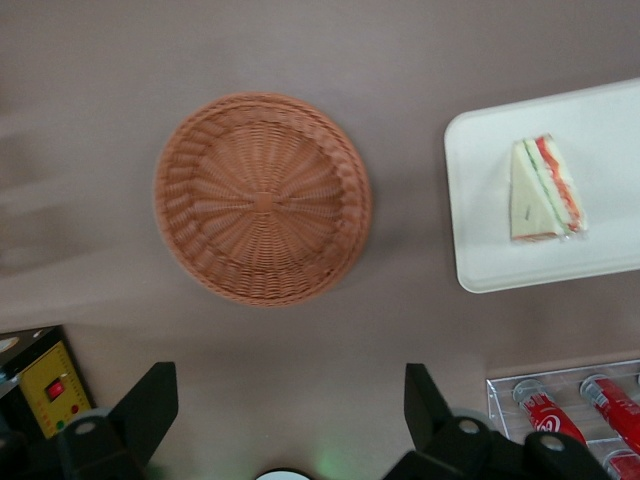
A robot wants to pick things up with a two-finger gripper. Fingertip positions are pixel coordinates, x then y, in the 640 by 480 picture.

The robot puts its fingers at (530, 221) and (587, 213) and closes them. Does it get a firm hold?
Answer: Yes

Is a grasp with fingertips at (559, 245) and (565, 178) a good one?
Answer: No

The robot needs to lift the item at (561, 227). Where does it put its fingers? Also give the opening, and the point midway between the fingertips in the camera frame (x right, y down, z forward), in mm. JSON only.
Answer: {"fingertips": [[543, 243], [581, 181]], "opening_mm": 87, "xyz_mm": [304, -41, 489]}

